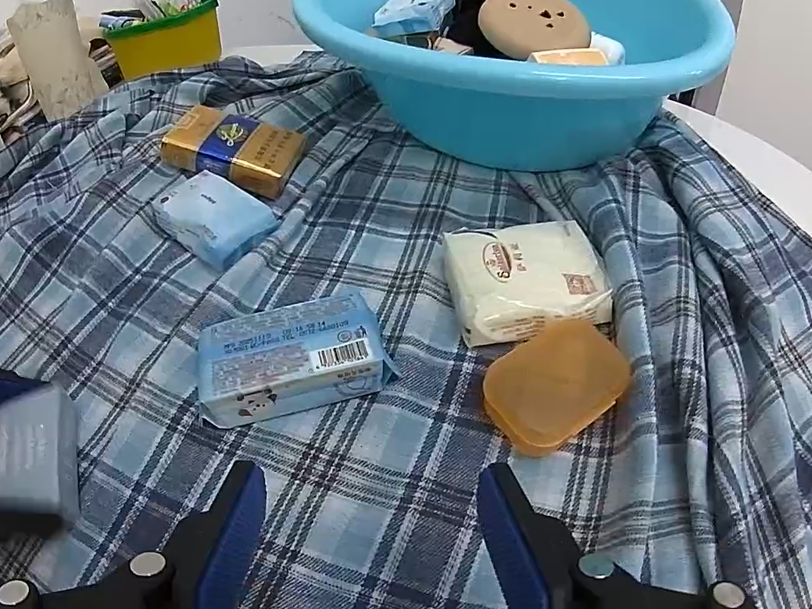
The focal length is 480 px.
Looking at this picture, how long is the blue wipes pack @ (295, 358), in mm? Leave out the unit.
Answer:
78
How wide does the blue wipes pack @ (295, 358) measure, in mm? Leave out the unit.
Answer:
45
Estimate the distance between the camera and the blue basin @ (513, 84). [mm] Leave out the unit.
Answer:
186
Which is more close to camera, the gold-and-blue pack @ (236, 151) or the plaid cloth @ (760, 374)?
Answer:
plaid cloth
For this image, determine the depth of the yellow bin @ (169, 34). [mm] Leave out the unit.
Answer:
443
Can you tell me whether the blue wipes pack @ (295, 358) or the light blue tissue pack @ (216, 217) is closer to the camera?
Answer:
blue wipes pack
